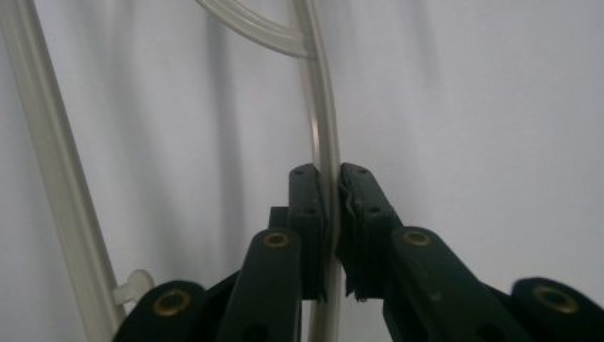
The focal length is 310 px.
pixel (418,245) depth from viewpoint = 6.7 cm
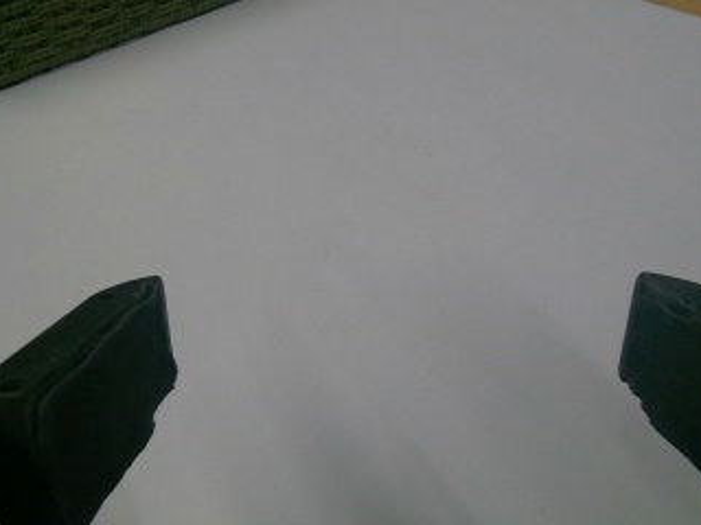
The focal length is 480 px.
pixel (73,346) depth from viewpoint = 6.4 cm
